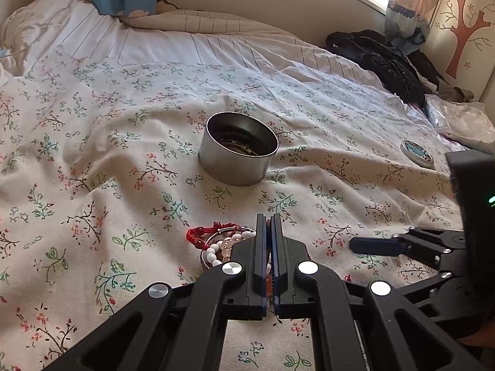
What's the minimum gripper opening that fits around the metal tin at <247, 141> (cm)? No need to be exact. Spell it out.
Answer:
nine centimetres
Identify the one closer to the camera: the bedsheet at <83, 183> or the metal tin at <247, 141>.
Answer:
the bedsheet
